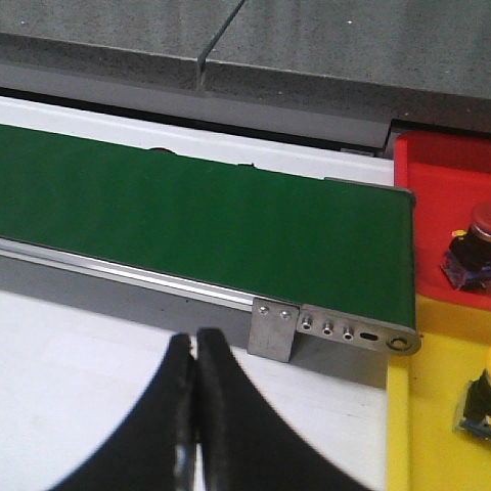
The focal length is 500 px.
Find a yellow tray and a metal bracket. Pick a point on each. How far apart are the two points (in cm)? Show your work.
Yellow tray: at (432, 457), depth ~ 34.2 cm
Metal bracket: at (277, 321), depth ~ 36.4 cm
Difference in the image plane ~ 13.2 cm
Depth difference = 36.4 - 34.2 = 2.2 cm
Distance = sqrt(difference in the image plane**2 + depth difference**2) = sqrt(13.2**2 + 2.2**2) = 13.4 cm
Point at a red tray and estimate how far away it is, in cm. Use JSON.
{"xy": [452, 173], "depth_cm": 57.0}
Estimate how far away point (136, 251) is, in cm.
39.2
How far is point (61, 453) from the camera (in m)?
0.350
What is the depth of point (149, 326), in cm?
42.6
